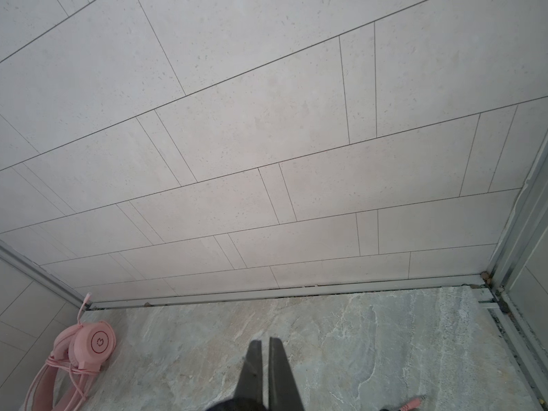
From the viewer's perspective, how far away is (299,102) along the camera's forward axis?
33.1 cm

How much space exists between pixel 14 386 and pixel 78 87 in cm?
82.8

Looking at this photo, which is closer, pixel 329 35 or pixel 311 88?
pixel 329 35

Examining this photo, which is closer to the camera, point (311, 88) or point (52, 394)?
point (311, 88)

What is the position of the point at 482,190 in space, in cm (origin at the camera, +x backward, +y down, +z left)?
(-38.5, -2.1, -33.1)

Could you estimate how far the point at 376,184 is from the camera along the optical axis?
0.400 meters

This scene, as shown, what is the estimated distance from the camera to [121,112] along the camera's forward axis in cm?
36.5

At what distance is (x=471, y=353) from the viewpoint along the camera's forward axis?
39.1 cm

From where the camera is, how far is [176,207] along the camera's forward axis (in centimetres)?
48.2

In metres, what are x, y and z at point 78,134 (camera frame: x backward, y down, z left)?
(-0.395, -0.114, 0.338)

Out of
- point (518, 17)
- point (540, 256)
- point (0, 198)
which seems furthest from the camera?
point (0, 198)

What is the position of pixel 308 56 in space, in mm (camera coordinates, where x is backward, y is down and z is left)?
(-298, -170, -41)

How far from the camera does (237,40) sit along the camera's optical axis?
29.4 centimetres

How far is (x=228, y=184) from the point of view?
43.2 centimetres

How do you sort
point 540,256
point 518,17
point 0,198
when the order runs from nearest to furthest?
point 518,17 → point 540,256 → point 0,198

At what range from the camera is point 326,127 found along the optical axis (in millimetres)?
349

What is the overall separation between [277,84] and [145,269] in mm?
589

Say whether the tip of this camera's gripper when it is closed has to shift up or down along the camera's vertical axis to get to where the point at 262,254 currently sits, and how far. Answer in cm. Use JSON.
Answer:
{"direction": "down", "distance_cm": 5.6}

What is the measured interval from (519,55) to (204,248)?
1.901 feet

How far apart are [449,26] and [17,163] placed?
2.391 ft

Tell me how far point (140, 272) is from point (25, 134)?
397 mm

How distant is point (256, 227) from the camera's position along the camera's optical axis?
49.5 centimetres

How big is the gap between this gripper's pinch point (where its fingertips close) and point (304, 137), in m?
0.315

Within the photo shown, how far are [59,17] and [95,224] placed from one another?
39.6 cm

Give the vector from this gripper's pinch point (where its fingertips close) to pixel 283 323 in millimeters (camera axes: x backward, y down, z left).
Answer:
(-431, 201, -25)

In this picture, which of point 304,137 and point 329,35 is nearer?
point 329,35

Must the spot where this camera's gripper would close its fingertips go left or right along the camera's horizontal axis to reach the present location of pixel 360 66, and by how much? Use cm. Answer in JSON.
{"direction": "right", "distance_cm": 11.0}
